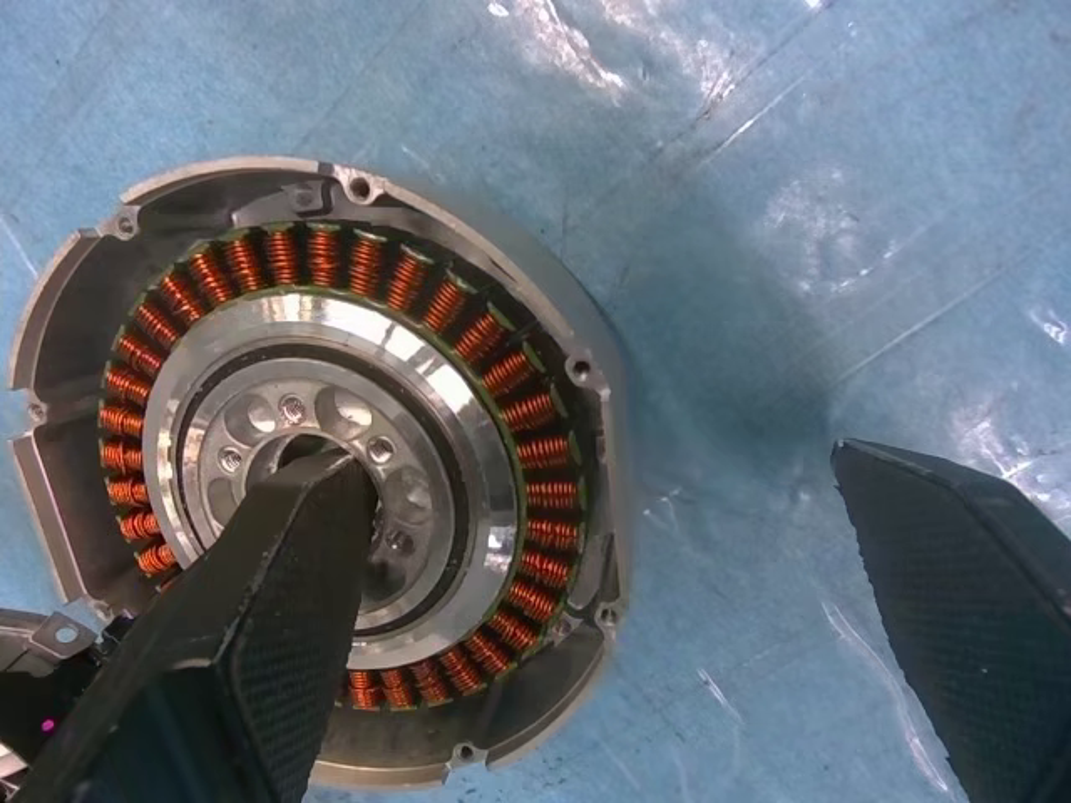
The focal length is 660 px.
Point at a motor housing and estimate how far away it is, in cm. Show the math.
Pixel: (439, 474)
Edge pixels: (62, 248), (611, 642)
Apparent span = √((611 - 62)² + (642 - 248)²) = 676 px
Real span ≈ 9.6 cm
Distance from the camera = focal length × real span / apparent span = 660 × 9.6 / 676 = 9.4 cm
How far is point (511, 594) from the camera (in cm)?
10.0
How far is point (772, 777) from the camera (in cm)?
13.4
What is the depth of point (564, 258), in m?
0.108
